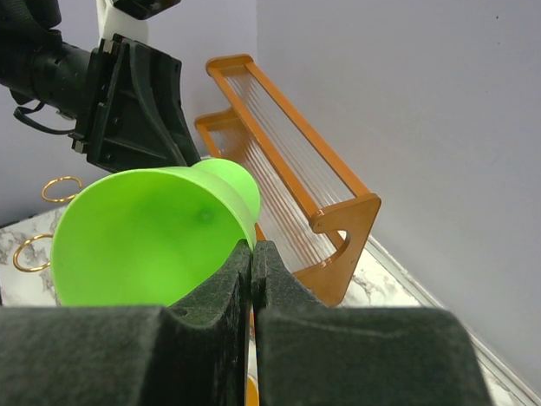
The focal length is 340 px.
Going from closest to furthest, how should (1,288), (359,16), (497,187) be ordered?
1. (497,187)
2. (359,16)
3. (1,288)

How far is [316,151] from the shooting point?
55.8 cm

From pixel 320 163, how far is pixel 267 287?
476mm

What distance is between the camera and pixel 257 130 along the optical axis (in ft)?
1.90

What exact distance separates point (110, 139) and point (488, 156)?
0.52m

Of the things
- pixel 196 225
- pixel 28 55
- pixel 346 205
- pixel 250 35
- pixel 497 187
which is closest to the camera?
pixel 196 225

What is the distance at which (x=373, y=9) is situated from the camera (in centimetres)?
58.4

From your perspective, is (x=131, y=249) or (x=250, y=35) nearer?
(x=131, y=249)

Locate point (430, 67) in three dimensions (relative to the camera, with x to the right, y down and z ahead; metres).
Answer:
(0.253, -0.215, 0.536)

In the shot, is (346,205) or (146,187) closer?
(146,187)

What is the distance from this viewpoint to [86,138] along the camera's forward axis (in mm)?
265

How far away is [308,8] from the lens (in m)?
0.71

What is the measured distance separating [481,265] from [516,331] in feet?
0.40

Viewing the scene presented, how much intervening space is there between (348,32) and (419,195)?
1.117 ft

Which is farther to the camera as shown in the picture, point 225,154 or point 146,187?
point 225,154

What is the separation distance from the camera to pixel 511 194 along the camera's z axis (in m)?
0.50

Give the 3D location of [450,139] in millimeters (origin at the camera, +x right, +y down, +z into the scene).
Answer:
(293, -104, 551)

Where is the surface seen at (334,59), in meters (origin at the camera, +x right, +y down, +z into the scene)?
(0.132, -0.298, 0.707)

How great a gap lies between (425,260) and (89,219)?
2.257 feet

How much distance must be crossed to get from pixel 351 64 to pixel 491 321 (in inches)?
21.56

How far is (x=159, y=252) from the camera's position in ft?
0.58

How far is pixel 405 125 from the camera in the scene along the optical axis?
2.025ft

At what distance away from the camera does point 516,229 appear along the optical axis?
20.17 inches
